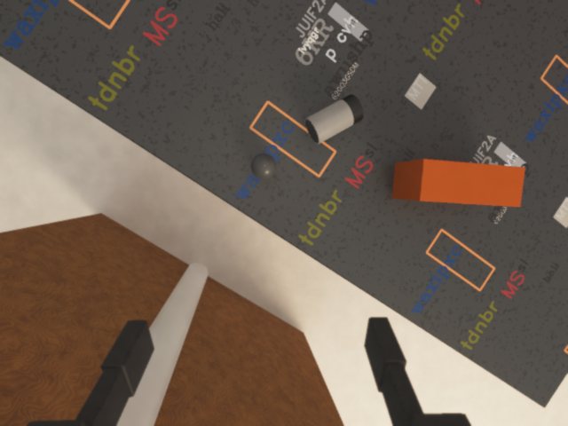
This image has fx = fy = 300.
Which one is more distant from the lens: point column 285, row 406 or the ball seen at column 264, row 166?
Point column 285, row 406 is more distant.
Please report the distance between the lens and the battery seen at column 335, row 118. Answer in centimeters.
About 33.7 centimeters.
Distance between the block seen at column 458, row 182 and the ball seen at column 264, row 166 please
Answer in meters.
Roughly 0.219 meters.
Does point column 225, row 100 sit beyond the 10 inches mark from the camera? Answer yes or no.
yes
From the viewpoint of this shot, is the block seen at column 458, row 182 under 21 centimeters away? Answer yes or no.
no
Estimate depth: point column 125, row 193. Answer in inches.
The camera is 45.4 inches from point column 125, row 193.
